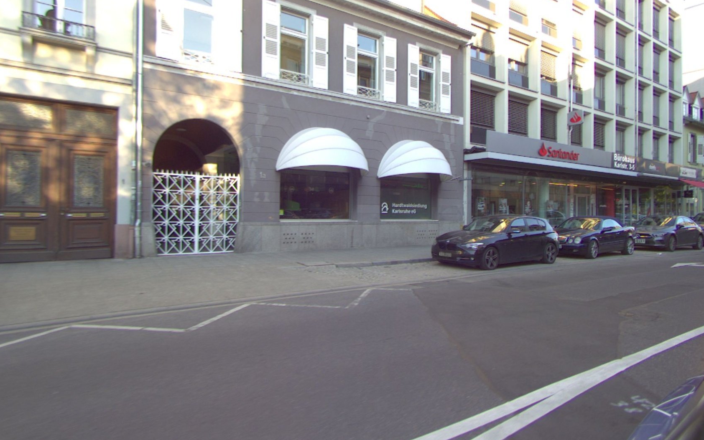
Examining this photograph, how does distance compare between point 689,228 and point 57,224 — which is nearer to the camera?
point 57,224

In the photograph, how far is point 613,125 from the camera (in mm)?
25132

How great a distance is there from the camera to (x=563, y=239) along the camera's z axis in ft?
46.2

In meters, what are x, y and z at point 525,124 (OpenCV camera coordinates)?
(8.60, -4.58, 20.89)

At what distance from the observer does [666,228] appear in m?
17.3

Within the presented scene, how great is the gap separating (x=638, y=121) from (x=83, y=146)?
29815mm

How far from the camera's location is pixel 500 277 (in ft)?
31.3

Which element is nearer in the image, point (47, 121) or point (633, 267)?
point (47, 121)

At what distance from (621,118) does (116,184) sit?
27.2 metres

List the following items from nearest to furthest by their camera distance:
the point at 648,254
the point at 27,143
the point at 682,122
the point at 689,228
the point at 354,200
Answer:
the point at 27,143 < the point at 354,200 < the point at 648,254 < the point at 689,228 < the point at 682,122

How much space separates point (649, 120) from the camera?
27.4 meters

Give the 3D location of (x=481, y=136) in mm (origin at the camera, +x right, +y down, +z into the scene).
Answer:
(5724, -3545, 18535)

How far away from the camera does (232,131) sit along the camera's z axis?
11.7 m

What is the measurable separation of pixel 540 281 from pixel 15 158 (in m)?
12.0

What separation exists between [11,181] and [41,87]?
84.4 inches

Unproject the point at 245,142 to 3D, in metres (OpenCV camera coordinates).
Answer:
(-3.13, -2.17, 11.90)

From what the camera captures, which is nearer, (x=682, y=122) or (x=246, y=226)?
(x=246, y=226)

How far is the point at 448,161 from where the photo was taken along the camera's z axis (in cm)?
1687

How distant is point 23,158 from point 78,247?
89.5 inches

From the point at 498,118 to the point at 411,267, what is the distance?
11.2 m

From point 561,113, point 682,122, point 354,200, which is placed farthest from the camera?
point 682,122

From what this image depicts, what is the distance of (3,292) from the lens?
6559 mm

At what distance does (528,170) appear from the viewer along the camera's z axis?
65.4 feet
